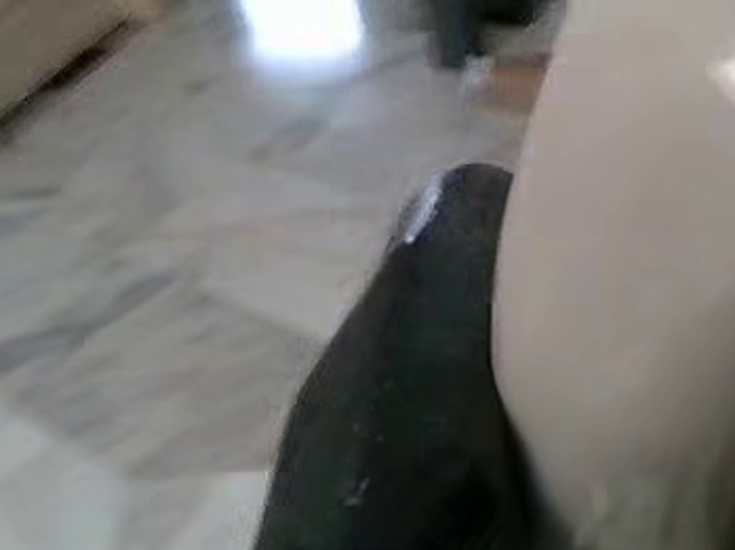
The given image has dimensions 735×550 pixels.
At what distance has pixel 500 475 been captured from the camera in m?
0.06

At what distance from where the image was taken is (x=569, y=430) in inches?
2.29

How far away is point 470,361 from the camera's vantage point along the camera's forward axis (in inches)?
2.33

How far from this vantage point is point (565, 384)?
0.06m

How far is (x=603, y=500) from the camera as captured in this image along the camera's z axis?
0.06 m
